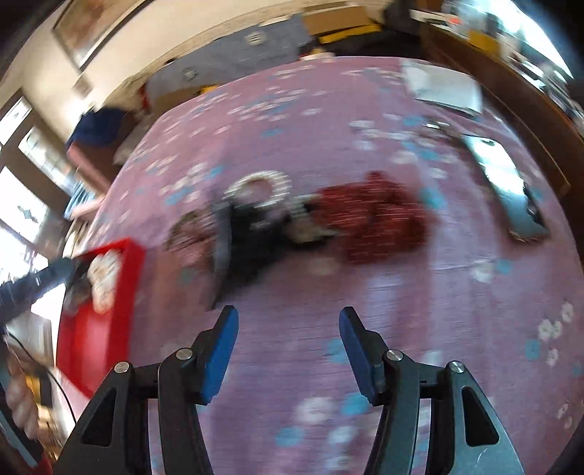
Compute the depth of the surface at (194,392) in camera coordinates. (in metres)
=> 0.059 m or so.
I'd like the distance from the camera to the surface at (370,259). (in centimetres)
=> 18.5 cm from the camera.
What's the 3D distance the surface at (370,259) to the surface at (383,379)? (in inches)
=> My estimate is 5.2 in.
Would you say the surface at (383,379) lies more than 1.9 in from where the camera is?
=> Yes
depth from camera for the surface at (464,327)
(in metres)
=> About 0.135 m.
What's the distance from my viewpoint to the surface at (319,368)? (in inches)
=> Around 6.3 in.
